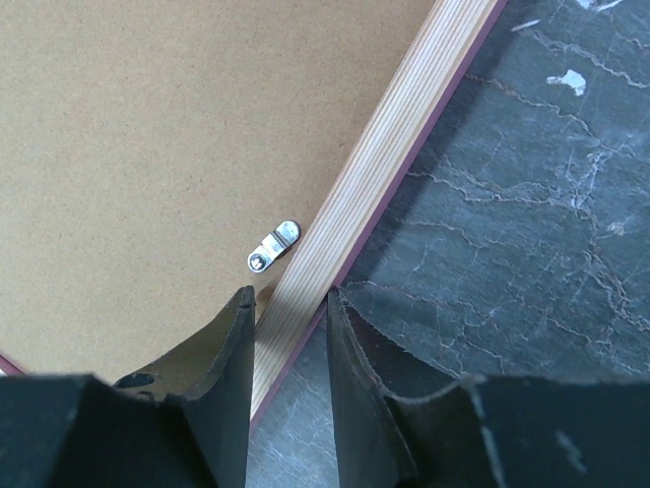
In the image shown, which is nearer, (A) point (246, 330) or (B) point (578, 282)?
(A) point (246, 330)

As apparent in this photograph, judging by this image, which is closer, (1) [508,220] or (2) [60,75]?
(1) [508,220]

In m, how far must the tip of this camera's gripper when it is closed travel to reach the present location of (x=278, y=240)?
0.021

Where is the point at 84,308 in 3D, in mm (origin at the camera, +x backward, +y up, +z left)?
(-181, -28, 103)

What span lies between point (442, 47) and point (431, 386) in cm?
10.9

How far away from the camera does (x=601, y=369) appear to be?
139mm

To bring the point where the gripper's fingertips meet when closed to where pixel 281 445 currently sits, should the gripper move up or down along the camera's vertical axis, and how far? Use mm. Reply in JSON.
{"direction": "down", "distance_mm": 60}

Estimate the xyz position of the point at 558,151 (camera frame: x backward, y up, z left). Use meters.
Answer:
(-0.139, 0.028, -0.071)

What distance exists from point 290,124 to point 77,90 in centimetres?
9.4

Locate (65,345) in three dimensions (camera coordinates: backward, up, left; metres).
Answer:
(-0.185, -0.045, 0.115)

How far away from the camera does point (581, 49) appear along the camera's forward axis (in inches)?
5.38

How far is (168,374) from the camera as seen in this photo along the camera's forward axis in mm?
75

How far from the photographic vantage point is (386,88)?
0.145 m

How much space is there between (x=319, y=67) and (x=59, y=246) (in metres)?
0.132

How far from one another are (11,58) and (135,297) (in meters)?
0.118

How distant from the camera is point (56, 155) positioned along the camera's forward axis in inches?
7.02

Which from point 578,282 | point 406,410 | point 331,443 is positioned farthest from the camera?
point 331,443

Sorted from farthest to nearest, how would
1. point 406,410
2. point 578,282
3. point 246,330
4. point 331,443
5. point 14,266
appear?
point 14,266, point 331,443, point 578,282, point 246,330, point 406,410

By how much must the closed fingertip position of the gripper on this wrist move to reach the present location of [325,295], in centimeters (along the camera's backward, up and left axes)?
(-0.2, 0.0, -1.1)

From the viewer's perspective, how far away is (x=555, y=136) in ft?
0.457

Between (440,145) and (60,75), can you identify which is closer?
(440,145)

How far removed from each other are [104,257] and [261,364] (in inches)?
3.19

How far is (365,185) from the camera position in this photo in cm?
14.5

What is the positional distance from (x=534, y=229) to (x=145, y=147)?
142mm

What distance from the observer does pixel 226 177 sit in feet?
0.526

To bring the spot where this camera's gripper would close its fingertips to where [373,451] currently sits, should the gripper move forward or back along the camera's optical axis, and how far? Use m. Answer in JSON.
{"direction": "back", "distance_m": 0.095}

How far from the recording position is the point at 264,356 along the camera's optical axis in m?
0.157
